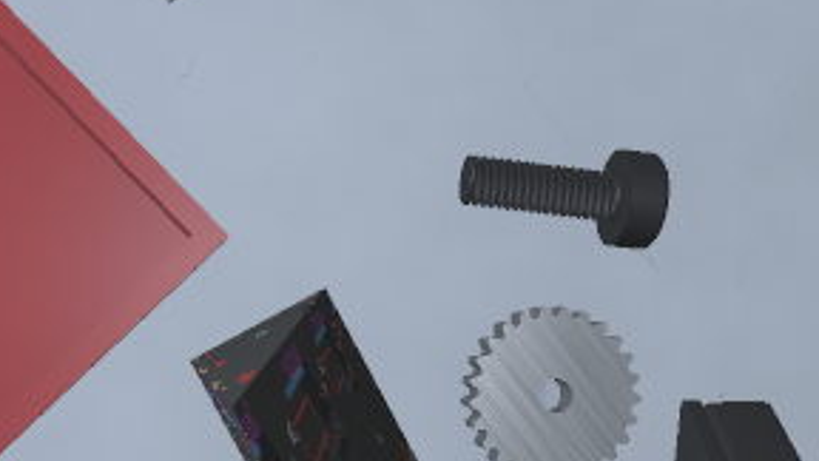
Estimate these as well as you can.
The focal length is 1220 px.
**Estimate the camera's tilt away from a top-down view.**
12°.

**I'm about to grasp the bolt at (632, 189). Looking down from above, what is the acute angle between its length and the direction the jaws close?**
6°.

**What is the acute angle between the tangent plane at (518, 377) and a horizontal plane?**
0°.

